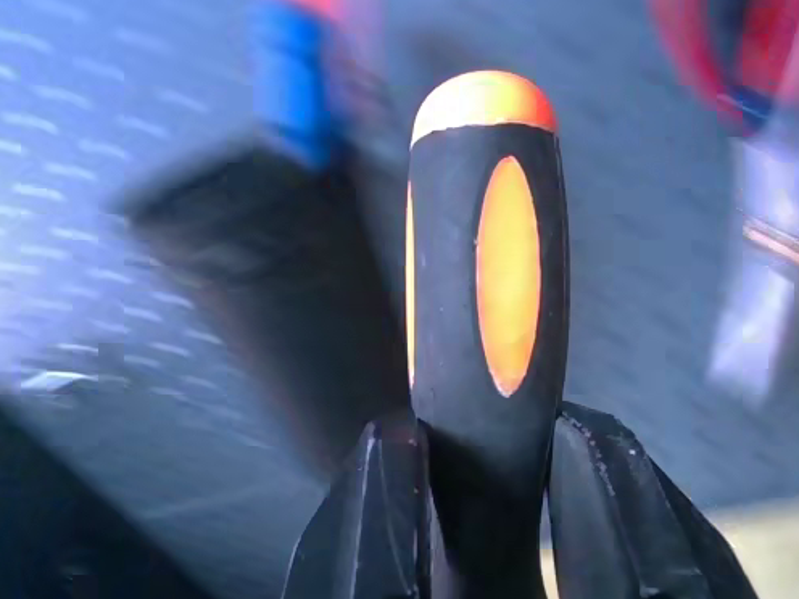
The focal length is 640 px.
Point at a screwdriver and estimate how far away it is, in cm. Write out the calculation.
Pixel: (485, 306)
Edges: (413, 405), (558, 405)
Size in pixels = 558 − 413 = 145 px
Real size ≈ 2.1 cm
Depth = focal length × real size / size in pixels = 640 × 2.1 / 145 = 9.3 cm
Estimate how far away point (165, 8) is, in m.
0.231
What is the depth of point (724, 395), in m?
0.291
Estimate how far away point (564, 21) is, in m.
0.209
